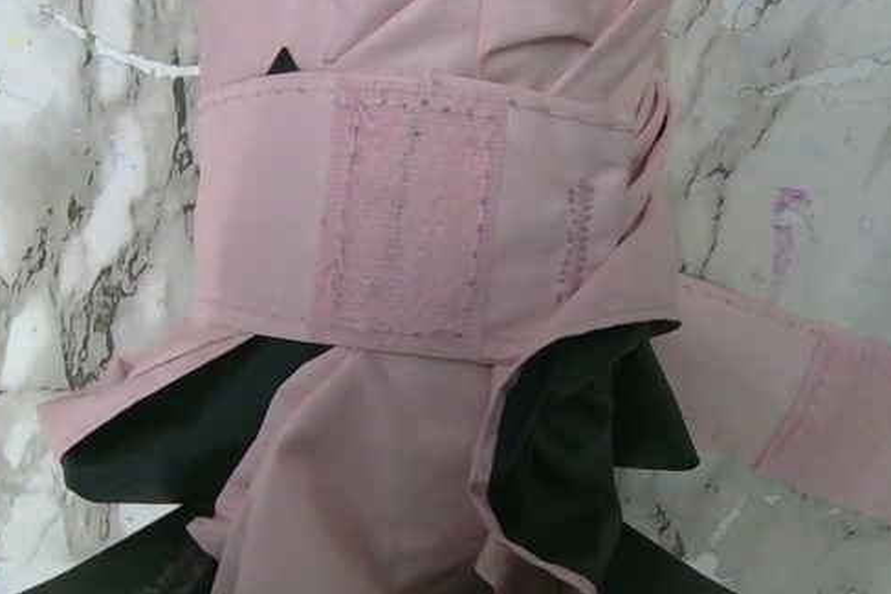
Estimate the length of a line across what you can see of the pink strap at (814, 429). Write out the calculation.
Real size ≈ 2.9 cm
Edge pixels: (795, 485), (848, 333)
Size in pixels = √((848 − 795)² + (485 − 333)²) = 161 px
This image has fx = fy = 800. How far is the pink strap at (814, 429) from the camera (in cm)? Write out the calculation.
Depth = focal length × real size ÷ size in pixels = 800 × 2.9 ÷ 161 = 14.4 cm
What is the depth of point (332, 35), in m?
0.09
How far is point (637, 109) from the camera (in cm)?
9.2
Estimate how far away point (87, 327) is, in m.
0.16
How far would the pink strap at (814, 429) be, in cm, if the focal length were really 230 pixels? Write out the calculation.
Depth = focal length × real size ÷ size in pixels = 230 × 2.9 ÷ 161 = 4.1 cm
